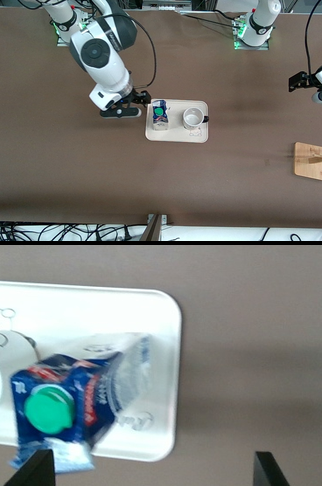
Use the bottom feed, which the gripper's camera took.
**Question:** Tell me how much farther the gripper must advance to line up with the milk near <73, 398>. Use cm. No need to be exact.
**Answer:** Approx. 8 centimetres.

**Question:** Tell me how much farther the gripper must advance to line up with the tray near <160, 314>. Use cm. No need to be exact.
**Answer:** Approx. 25 centimetres.

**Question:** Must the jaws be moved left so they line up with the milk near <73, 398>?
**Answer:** yes

